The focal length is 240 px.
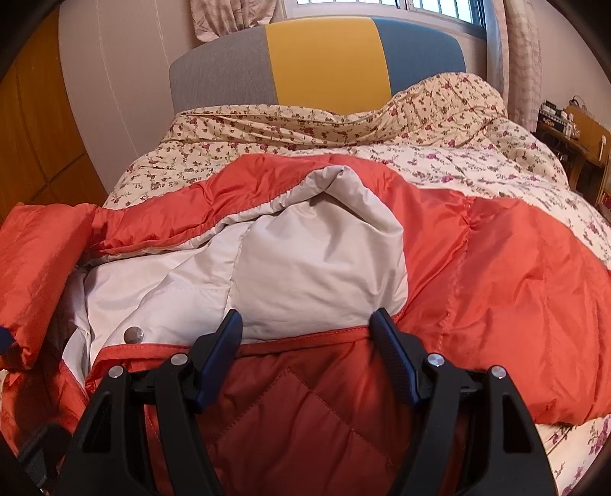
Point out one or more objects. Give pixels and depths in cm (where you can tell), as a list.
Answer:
- wooden wardrobe (34,133)
- floral quilt (438,126): 62.6 cm

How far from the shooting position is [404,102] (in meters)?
0.589

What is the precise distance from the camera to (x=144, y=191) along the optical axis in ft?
1.378

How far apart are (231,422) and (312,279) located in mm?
81

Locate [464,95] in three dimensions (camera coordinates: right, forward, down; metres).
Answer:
(0.567, 0.545, -0.574)

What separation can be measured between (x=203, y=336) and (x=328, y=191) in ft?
0.335

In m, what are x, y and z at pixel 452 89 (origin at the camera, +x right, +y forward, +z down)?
(0.523, 0.558, -0.595)

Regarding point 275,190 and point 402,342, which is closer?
point 402,342

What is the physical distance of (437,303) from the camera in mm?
101

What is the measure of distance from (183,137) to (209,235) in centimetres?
71.0

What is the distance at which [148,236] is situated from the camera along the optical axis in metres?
0.161

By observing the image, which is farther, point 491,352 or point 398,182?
point 398,182

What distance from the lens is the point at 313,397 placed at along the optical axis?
9.3cm

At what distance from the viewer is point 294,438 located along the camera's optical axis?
0.257 feet

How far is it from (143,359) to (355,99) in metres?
0.804

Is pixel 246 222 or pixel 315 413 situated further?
pixel 246 222

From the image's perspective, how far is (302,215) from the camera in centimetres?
13.7

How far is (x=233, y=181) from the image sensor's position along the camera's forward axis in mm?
181
